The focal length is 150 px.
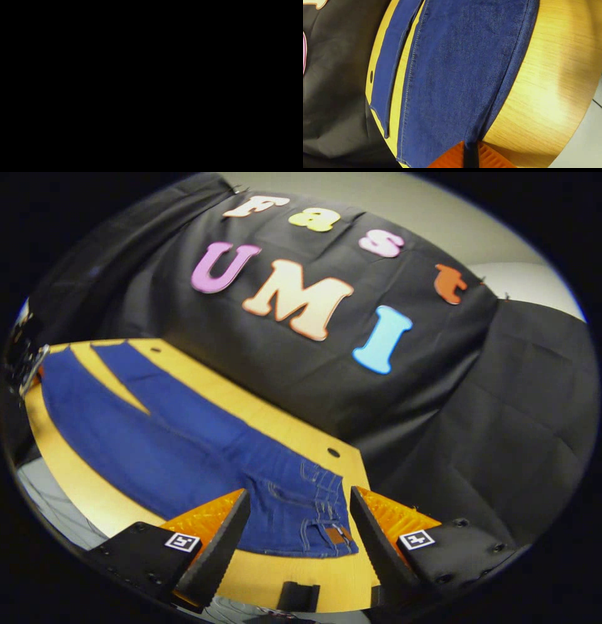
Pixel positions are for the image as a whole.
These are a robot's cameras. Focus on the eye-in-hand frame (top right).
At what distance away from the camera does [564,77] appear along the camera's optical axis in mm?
89

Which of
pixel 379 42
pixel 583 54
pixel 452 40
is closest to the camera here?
pixel 583 54

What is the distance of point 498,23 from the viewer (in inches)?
5.34

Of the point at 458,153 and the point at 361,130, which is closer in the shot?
the point at 458,153

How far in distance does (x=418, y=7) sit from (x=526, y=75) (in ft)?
0.957

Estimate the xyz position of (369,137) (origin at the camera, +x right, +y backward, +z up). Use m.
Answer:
(-0.520, -0.730, -0.361)

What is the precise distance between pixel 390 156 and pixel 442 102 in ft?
2.489

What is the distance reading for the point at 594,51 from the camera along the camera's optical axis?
0.068 m

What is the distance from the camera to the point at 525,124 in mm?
112

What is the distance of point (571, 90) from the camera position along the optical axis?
0.277 feet

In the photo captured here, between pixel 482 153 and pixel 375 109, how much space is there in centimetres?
44.8

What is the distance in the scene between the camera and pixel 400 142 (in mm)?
300

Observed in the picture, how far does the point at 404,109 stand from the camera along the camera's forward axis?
0.926 ft

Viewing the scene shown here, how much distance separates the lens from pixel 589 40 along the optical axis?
7.1 cm

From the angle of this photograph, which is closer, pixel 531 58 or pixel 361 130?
pixel 531 58

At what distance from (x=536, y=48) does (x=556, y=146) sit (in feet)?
0.326

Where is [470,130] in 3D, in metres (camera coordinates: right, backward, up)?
(0.019, -0.150, -0.058)

